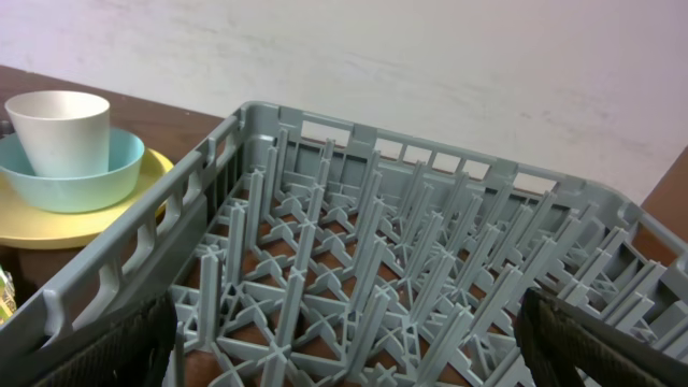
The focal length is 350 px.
<question>Is the light blue bowl at [54, 194] beyond where the jaws end up after a 9 cm advance along their pointing direction?</question>
<answer>Yes.</answer>
<question>Where does the round yellow plate at [34, 229] sit, left or right, with respect to the gripper?</question>
<answer>Left.</answer>
<question>Hey, is the small white cup at [77, 129] within 19 cm of your fingertips right now?</question>
<answer>No.</answer>
